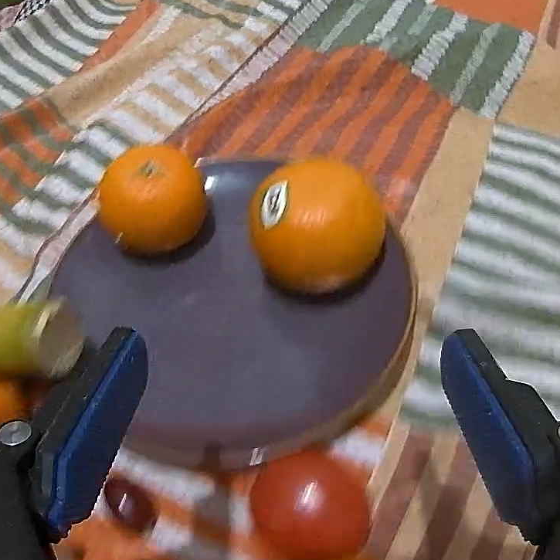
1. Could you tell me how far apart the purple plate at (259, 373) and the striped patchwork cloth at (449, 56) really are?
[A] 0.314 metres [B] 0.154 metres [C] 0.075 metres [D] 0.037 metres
A
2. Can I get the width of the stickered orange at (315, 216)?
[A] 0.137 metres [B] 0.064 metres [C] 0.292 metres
B
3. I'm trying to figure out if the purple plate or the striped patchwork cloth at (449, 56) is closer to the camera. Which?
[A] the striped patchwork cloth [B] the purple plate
B
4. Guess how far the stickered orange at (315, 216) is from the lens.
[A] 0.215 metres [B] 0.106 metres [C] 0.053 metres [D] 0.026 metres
A
